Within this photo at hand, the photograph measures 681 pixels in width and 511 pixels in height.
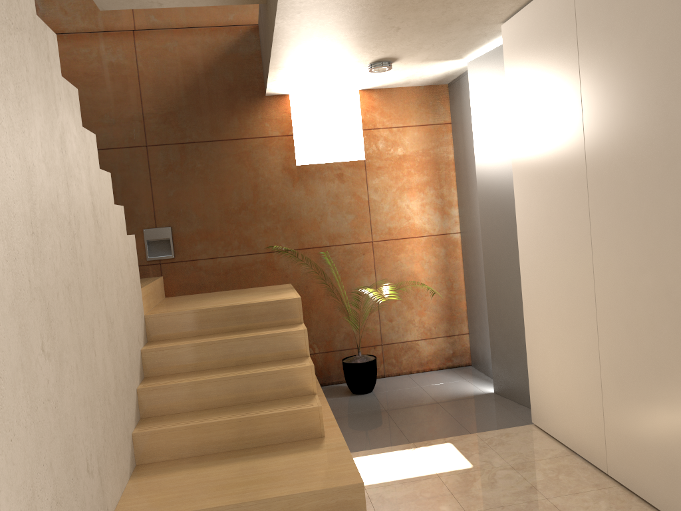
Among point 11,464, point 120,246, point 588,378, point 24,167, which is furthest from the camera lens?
point 120,246

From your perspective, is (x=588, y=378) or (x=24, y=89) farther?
(x=588, y=378)

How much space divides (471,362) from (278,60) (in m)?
3.12

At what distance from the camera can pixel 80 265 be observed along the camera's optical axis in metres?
2.59

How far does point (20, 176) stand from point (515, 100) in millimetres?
2678

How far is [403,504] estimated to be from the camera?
287 cm

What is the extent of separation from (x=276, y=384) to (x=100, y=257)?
1288 millimetres

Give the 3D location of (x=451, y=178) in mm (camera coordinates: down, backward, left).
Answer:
(-683, -5243, -990)

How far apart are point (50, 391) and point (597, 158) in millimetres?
2501

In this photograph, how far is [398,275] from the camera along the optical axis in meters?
5.21

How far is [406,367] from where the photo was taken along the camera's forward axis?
526 cm

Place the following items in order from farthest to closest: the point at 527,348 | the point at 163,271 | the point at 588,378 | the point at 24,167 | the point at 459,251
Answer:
the point at 459,251, the point at 163,271, the point at 527,348, the point at 588,378, the point at 24,167

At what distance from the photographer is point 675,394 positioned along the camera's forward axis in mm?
2399

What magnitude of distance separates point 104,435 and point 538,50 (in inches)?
115

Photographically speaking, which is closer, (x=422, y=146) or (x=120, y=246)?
(x=120, y=246)

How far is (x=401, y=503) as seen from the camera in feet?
9.47

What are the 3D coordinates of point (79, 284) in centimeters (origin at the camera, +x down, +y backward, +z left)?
(12, -255, 113)

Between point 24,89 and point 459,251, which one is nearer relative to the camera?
point 24,89

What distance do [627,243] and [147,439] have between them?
2.63 metres

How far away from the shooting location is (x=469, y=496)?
289 cm

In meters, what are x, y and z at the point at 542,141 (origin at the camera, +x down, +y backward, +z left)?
(-0.63, -3.24, -1.11)

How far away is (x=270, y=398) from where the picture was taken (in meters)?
3.58

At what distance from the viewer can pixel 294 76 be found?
439cm
